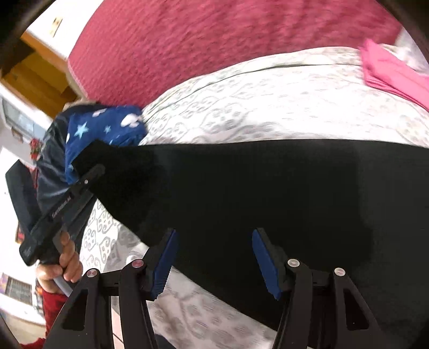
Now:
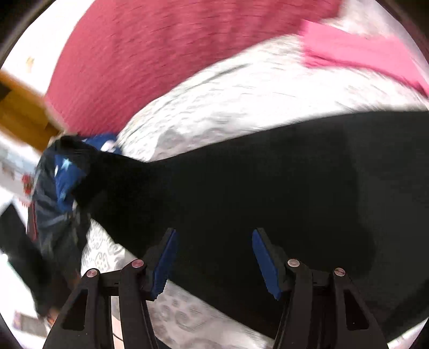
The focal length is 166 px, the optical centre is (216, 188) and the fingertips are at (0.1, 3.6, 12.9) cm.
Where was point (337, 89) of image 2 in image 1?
[390, 115]
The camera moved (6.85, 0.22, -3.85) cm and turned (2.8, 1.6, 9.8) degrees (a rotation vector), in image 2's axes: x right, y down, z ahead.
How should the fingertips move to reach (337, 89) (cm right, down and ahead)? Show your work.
Match in image 1: (390, 115)
Lens distortion: too large to triangulate
Depth ≈ 16.4 cm
Right of the camera ≈ 18.1 cm
Down from the camera ≈ -14.7 cm
Offset = (right, down, depth) − fingertips = (18.1, -14.7, 16.4) − (0.1, 3.6, 12.9) = (18.0, -18.3, 3.5) cm
Between the fingers? no
